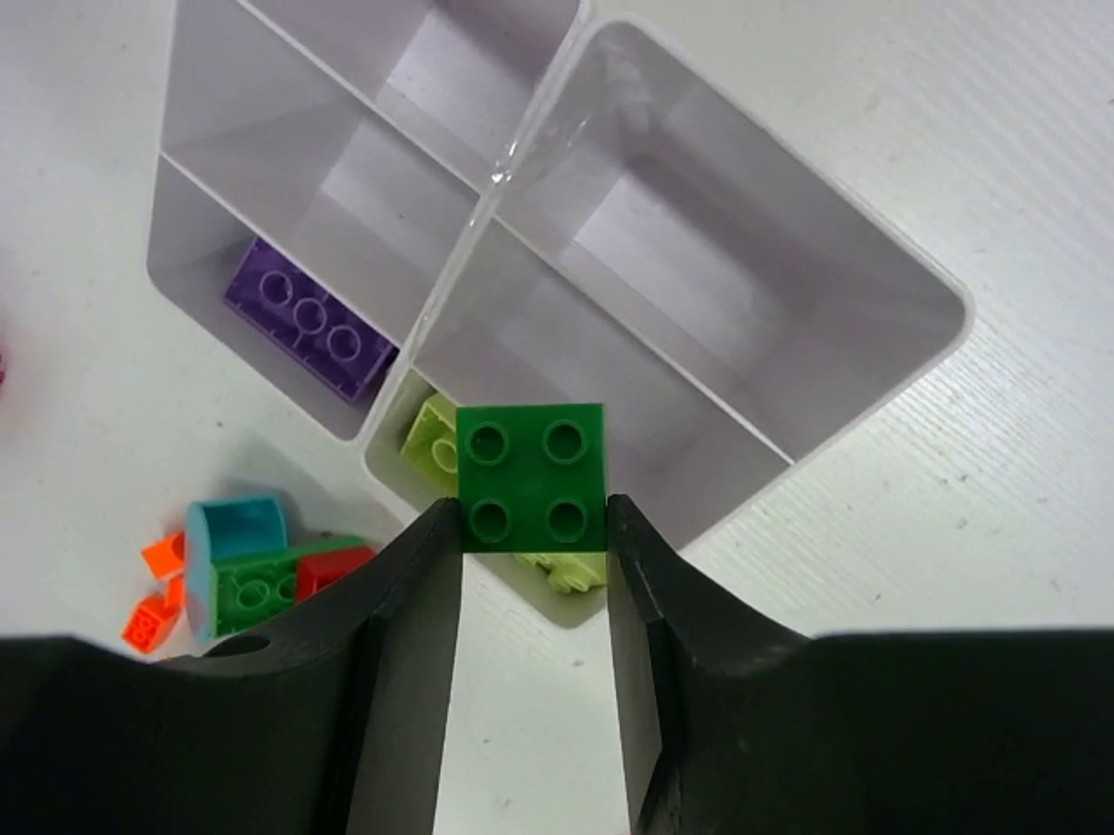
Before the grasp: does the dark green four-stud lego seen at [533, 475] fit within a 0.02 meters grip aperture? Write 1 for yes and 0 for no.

0

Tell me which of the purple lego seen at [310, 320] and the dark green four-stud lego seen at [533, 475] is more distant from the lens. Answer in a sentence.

Of the purple lego seen at [310, 320] and the dark green four-stud lego seen at [533, 475], the one sitting further away is the purple lego.

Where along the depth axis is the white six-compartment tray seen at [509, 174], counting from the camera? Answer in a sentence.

The distance between the lens and the white six-compartment tray seen at [509, 174] is 0.153 meters.

